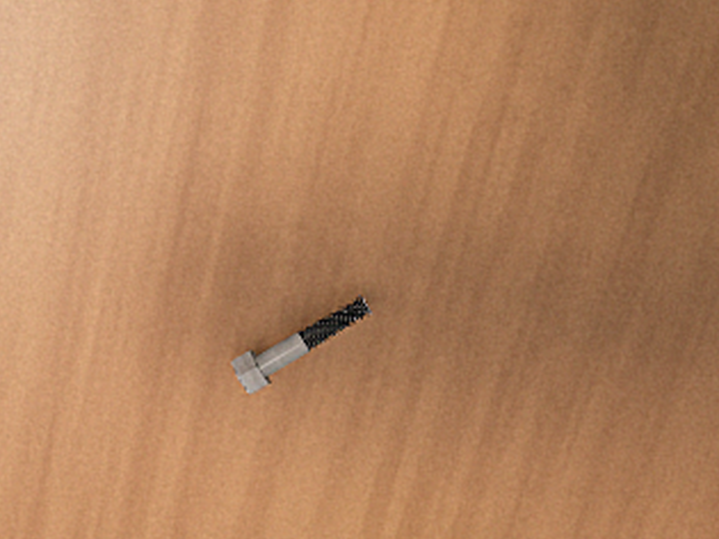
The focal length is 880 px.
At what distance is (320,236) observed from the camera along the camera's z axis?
0.184 meters

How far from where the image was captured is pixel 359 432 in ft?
0.653

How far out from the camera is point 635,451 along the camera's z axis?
21.3 cm

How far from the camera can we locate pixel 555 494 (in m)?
0.213

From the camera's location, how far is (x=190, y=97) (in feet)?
0.557

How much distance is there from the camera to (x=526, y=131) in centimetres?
18.5

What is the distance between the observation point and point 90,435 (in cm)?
18.8

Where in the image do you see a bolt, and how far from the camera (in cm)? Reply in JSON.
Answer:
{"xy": [295, 346], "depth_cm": 18.3}

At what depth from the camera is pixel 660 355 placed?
206 mm
